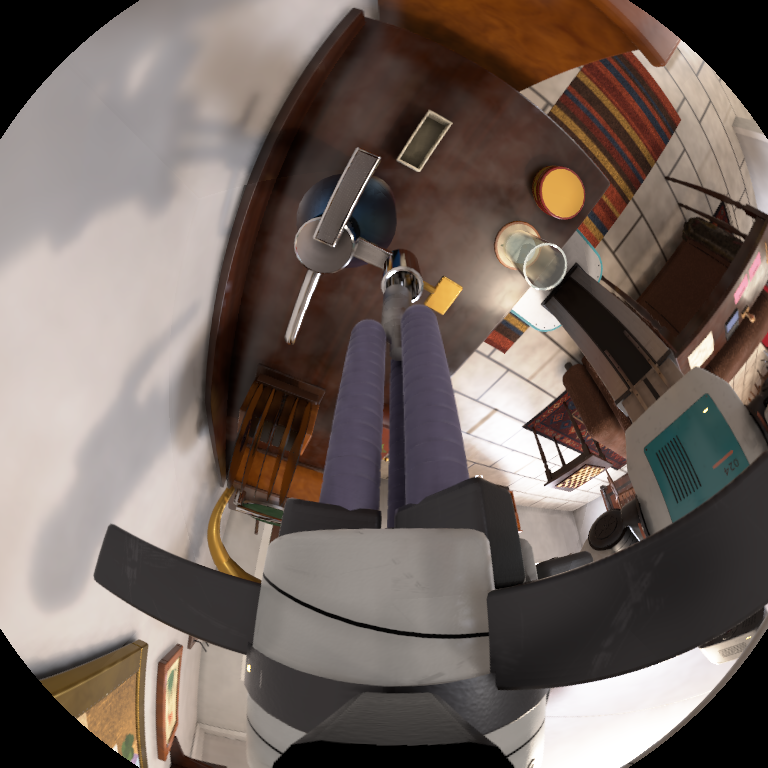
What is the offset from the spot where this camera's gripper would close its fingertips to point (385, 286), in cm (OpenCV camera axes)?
(-0.6, -4.0, 4.1)

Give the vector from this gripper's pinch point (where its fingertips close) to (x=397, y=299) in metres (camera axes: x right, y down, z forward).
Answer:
(0.000, -0.020, 0.008)

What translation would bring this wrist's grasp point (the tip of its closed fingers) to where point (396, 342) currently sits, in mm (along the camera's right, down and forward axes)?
(-1, 8, -14)

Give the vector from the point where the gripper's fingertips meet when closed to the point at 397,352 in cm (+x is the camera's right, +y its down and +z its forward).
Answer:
(-0.1, 1.2, -1.4)

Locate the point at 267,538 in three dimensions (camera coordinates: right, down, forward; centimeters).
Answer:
(-92.3, 122.4, 180.1)

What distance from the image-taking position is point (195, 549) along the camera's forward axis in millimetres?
714

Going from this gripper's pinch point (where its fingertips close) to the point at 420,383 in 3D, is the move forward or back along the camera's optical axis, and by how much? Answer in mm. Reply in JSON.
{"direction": "back", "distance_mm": 54}

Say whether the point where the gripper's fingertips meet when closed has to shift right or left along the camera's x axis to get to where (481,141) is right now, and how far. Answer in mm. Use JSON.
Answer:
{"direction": "right", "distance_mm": 136}

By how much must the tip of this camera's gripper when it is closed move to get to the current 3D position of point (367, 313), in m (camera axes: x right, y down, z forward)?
(-0.037, -0.103, 0.355)

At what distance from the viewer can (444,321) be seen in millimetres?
499

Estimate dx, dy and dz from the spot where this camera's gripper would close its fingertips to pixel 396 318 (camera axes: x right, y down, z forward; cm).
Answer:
(-0.1, -0.6, -0.6)

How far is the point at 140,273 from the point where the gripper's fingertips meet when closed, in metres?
0.24

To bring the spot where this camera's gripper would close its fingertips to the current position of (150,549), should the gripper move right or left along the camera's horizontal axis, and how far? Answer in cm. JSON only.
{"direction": "left", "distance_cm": 6.1}

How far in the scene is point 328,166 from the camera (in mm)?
312

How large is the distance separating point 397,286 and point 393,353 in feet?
0.19

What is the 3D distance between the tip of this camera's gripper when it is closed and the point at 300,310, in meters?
0.11

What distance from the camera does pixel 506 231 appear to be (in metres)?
0.37

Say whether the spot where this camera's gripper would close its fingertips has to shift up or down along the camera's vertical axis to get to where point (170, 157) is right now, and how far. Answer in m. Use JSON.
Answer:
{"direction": "up", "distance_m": 0.157}
